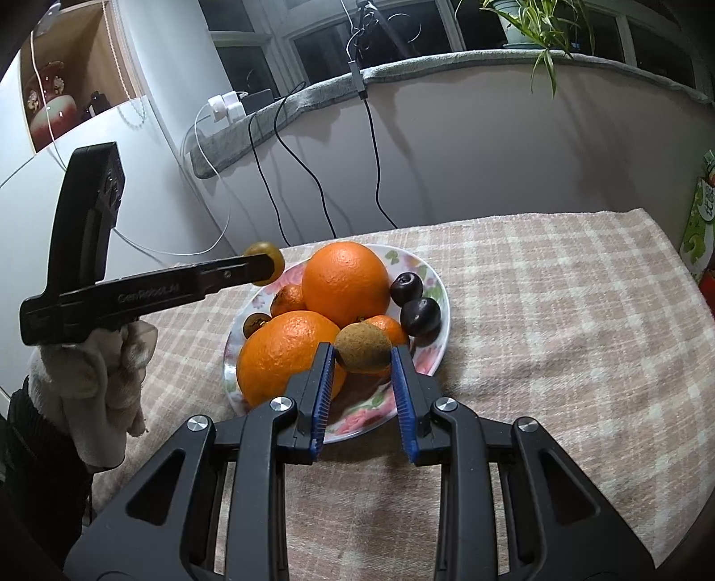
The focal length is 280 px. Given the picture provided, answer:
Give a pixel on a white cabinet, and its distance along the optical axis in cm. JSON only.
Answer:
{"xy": [160, 197], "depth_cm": 46.6}

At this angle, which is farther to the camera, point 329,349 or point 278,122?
point 278,122

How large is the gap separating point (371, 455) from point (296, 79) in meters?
1.315

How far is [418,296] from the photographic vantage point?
0.185 m

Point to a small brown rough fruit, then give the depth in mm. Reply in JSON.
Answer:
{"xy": [362, 346], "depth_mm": 123}

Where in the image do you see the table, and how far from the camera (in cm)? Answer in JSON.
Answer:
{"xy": [558, 313], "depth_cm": 16.9}

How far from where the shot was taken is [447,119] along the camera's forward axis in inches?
14.18

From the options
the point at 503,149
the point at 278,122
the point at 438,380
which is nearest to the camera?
the point at 438,380

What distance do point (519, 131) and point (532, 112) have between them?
0.135 feet

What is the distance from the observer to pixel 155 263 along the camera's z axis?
460mm

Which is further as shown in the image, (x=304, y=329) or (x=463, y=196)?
(x=463, y=196)

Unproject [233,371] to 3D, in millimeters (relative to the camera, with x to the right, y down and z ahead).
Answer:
(-98, 69, 190)

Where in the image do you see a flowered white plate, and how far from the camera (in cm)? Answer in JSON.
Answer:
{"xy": [435, 286], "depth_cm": 18.8}

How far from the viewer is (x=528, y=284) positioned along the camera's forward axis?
0.654 ft

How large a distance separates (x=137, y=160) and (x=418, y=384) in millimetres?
648

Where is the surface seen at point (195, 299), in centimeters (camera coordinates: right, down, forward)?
(-8.5, 0.9, 12.4)

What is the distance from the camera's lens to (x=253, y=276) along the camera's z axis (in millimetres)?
177

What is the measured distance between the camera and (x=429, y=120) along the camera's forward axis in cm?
37.0

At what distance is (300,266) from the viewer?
263 mm

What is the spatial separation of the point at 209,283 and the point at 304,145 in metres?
0.393

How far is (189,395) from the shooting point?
0.220 metres
